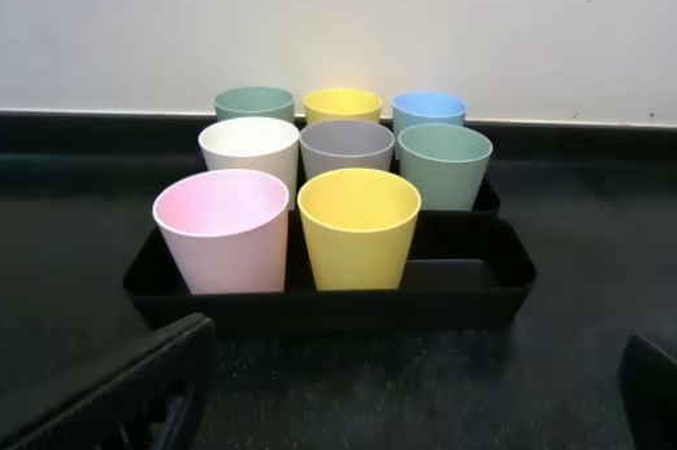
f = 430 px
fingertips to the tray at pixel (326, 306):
17.2 centimeters
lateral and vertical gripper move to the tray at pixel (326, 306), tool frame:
left: 5.2 centimeters, down: 9.1 centimeters
